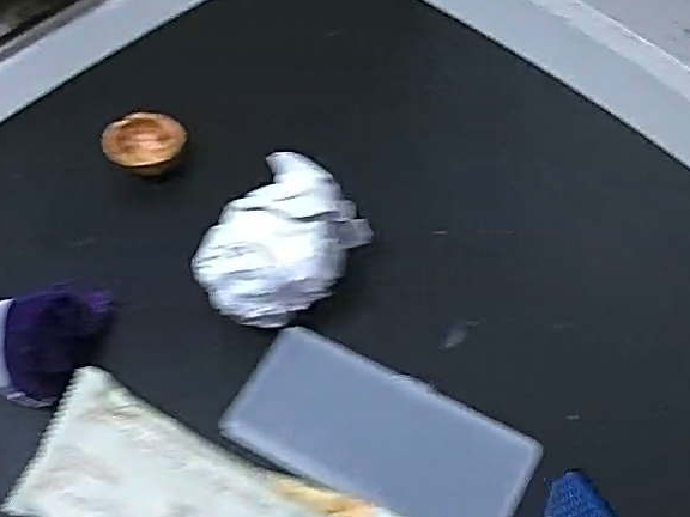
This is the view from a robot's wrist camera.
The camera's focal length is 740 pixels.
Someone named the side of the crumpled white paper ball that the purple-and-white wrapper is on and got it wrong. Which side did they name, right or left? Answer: Right
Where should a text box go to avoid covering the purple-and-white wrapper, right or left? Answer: Right
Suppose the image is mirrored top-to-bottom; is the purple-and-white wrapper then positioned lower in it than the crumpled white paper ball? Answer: No
